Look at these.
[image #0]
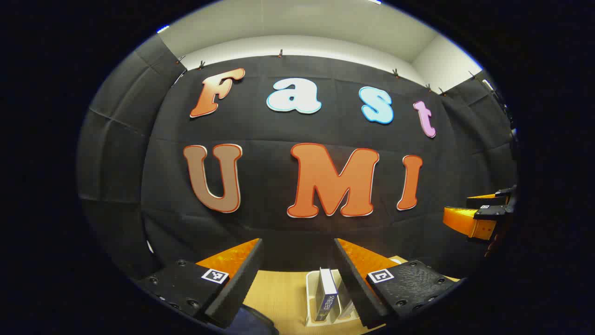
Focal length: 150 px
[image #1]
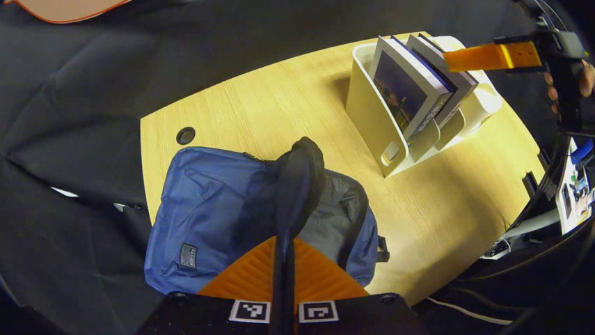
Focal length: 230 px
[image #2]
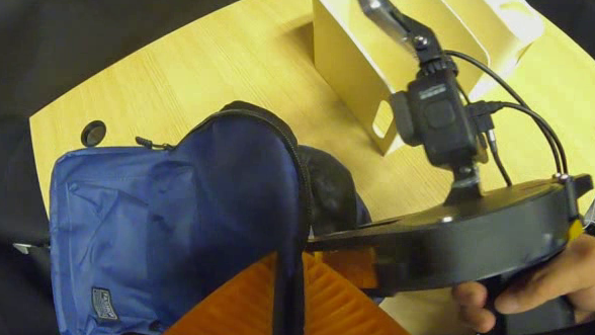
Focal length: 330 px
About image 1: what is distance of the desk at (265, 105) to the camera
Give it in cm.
55.5

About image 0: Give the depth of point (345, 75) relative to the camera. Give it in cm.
59.2

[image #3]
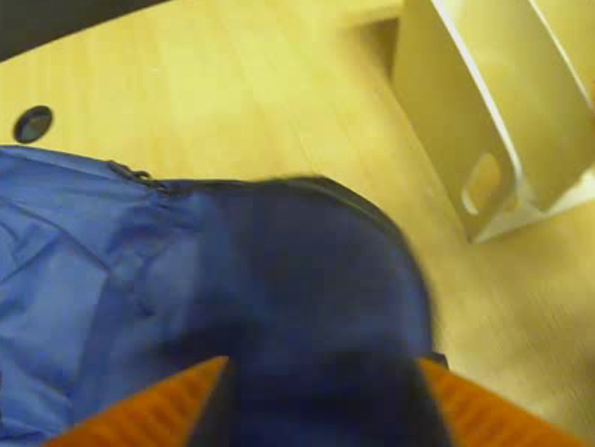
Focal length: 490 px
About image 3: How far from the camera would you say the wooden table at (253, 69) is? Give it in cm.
51.4

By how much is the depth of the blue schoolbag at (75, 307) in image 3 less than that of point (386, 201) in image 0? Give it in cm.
27.8

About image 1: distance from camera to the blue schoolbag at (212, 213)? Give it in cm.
34.2

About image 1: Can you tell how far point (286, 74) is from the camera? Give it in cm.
59.3

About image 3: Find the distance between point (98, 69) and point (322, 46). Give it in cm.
27.8

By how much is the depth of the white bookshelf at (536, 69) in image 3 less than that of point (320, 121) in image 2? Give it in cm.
14.0

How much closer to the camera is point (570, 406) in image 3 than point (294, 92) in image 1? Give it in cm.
21.4

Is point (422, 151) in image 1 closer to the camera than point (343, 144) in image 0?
yes

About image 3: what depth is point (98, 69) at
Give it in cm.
52.5

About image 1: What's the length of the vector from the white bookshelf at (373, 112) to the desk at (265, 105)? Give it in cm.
28.4

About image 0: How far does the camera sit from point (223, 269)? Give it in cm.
6.7

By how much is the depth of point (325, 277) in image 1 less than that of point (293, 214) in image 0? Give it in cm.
46.6

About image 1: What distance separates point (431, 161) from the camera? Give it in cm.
47.7

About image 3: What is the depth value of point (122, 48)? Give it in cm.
53.5

